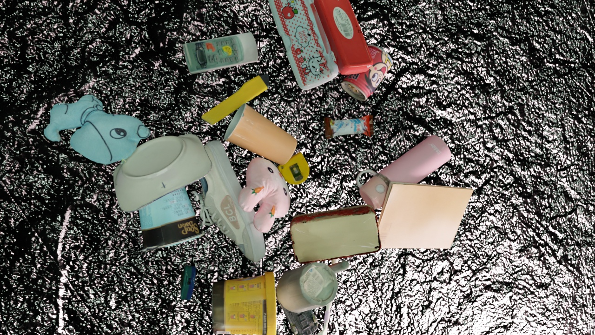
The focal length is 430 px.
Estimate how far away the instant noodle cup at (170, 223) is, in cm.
76.0
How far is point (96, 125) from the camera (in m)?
0.703
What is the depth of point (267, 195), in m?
0.750
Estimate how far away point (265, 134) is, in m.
0.767
